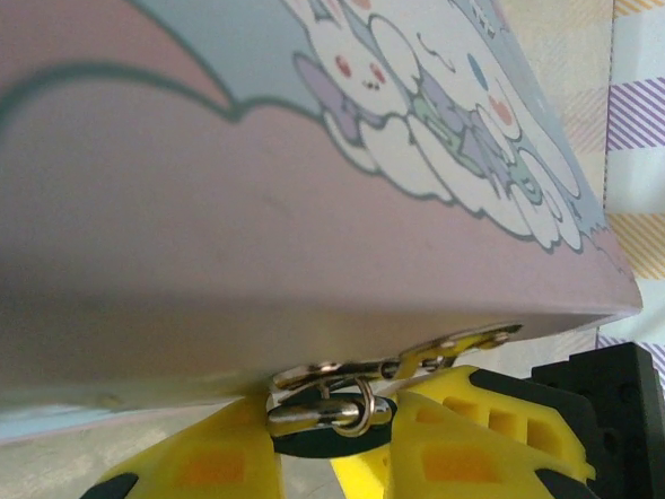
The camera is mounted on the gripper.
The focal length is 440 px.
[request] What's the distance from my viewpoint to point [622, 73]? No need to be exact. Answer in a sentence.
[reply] I'd say 603 millimeters.
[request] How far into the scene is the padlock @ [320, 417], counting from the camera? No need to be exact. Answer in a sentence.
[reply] The padlock @ [320, 417] sits about 71 millimeters away.
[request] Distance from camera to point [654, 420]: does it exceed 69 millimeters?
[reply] Yes
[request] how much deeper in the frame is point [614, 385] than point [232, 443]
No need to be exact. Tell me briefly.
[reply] 66 millimeters behind.
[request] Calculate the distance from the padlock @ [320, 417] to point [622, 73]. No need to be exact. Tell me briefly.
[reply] About 715 millimeters, straight-line.
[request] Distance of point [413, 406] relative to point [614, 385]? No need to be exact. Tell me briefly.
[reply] Straight line: 91 millimeters.
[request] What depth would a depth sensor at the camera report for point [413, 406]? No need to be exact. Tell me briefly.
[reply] Approximately 83 millimeters.
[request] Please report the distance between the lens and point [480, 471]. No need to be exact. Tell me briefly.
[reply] 65 millimeters from the camera.
